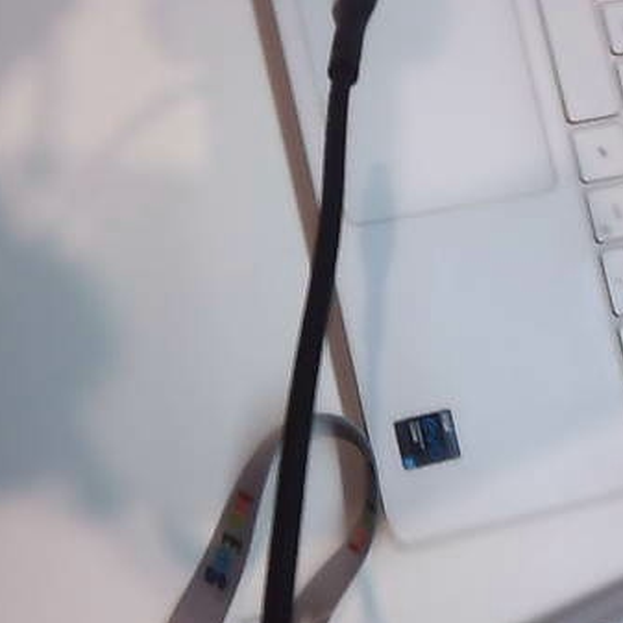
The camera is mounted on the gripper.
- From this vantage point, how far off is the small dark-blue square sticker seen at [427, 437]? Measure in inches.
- 9.7 inches
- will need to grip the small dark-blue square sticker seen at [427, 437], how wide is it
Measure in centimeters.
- 1.8 centimeters
